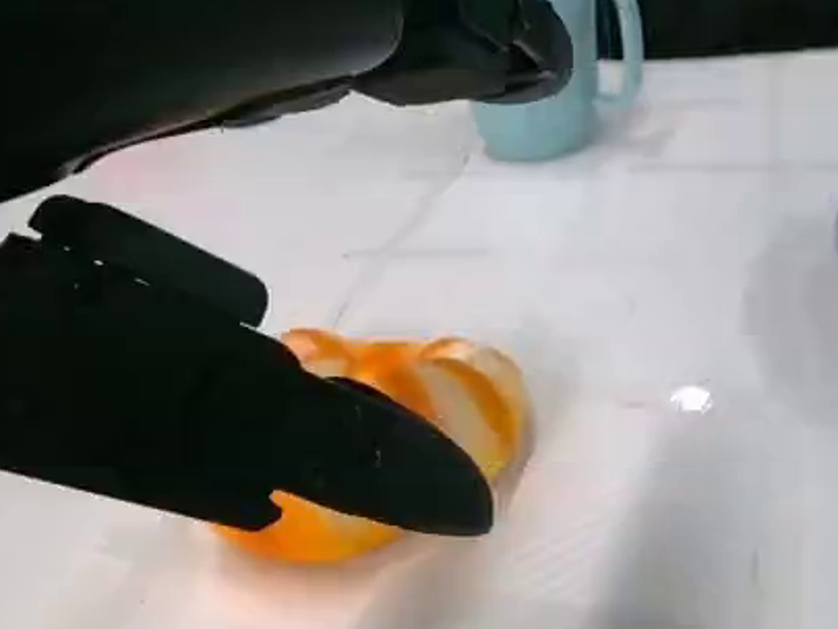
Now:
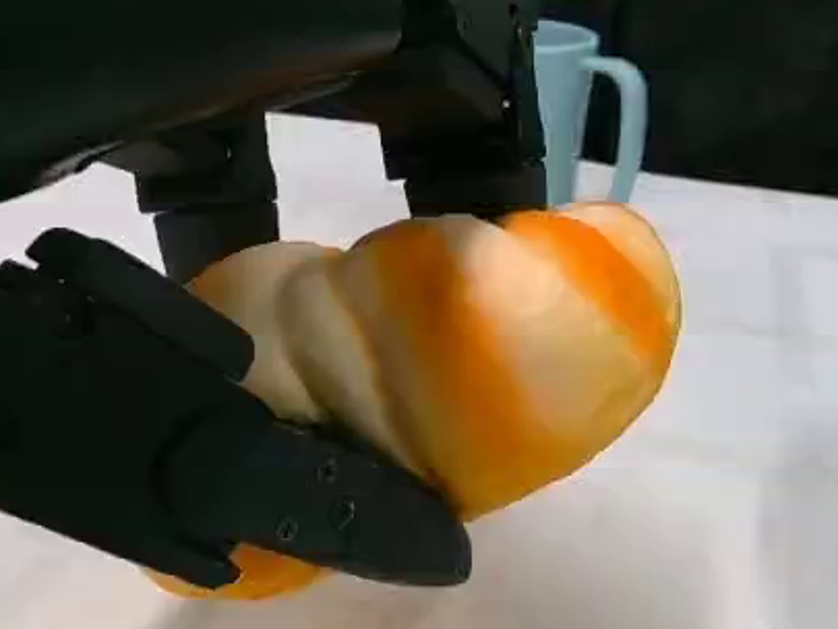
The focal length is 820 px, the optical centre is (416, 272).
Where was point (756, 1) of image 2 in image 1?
out of view
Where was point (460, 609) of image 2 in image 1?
[536, 374]
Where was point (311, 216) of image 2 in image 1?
[391, 150]
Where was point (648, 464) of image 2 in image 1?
[662, 273]
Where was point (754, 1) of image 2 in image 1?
out of view
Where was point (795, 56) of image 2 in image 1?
out of view
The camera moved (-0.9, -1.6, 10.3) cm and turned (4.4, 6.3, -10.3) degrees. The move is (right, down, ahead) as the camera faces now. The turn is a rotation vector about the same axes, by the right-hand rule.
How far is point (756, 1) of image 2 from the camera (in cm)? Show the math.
In image 1: out of view, so can't triangulate
Estimated depth ≈ 60.6 cm
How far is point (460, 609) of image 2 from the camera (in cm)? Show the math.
In image 1: (536, 374)
Lens distortion: small
Without the rotation = (536, 374) rotated by (-4.4, -6.3, 10.3) degrees = (421, 449)
Parallax in y = 449 - 609 = -160 px
Pixels from centre = 449 - 272 = 177 px
Depth = (focal length · move down - pixels from centre · move ahead) / parallax = (820 · (-1.6) - 177 · 10.3) / (-160) = (-1312 - 1823.1) / (-160) = -3135.1 / (-160) = 19.6 cm
